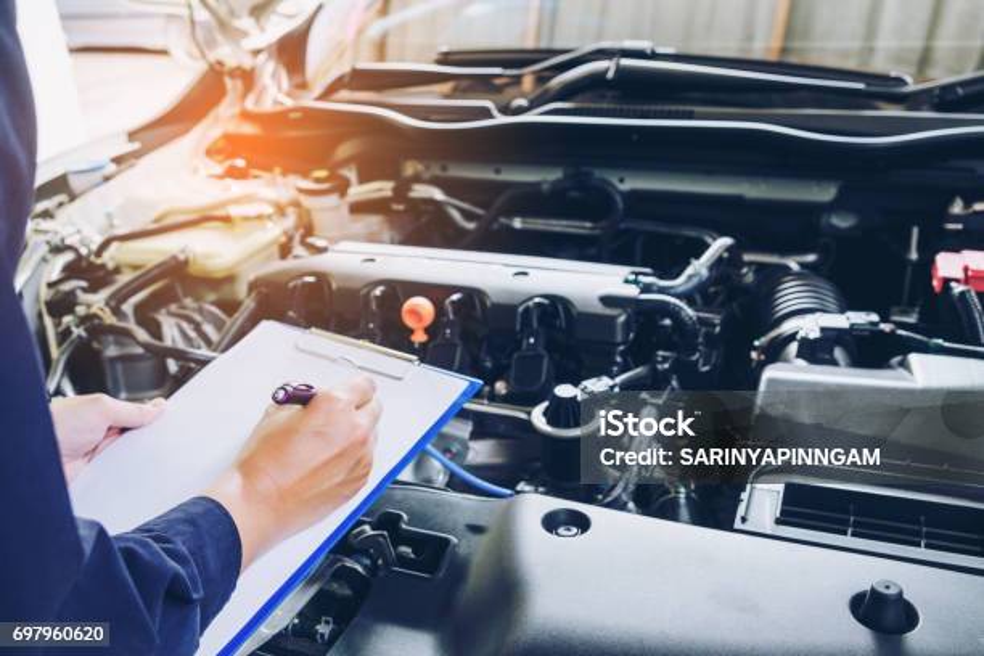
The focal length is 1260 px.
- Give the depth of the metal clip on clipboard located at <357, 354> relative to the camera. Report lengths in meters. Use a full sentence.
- Along the camera's viewing axis, the metal clip on clipboard located at <357, 354> is 1.125 meters out.
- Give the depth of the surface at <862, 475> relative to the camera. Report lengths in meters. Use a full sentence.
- Along the camera's viewing axis, the surface at <862, 475> is 1.034 meters out.
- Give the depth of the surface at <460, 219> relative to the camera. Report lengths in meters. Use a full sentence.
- Along the camera's viewing axis, the surface at <460, 219> is 1.621 meters out.
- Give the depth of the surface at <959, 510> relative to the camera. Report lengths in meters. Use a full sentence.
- Along the camera's viewing axis, the surface at <959, 510> is 0.994 meters out.
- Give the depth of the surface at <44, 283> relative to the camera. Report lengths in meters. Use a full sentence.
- Along the camera's viewing axis, the surface at <44, 283> is 1.501 meters out.
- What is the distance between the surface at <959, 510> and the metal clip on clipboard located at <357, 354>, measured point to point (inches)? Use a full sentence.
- The surface at <959, 510> and the metal clip on clipboard located at <357, 354> are 20.5 inches apart.
